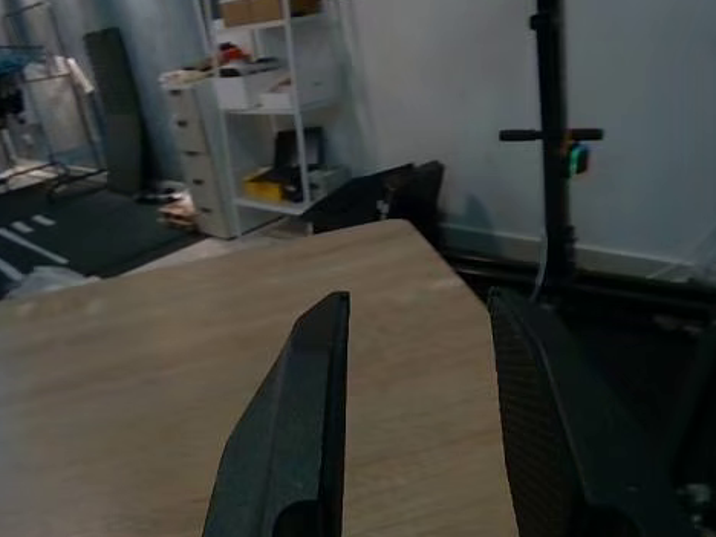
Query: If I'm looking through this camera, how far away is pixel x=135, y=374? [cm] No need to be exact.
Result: 51 centimeters from the camera.
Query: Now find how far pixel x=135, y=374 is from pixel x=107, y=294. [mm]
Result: It comes to 194 millimeters.
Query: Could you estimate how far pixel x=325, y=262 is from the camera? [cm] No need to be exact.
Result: About 66 centimeters from the camera.
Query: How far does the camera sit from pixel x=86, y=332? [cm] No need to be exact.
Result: Looks like 59 centimeters.
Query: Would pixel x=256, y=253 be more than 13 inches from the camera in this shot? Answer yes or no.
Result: Yes.
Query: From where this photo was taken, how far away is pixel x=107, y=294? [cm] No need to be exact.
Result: Estimated at 67 centimeters.
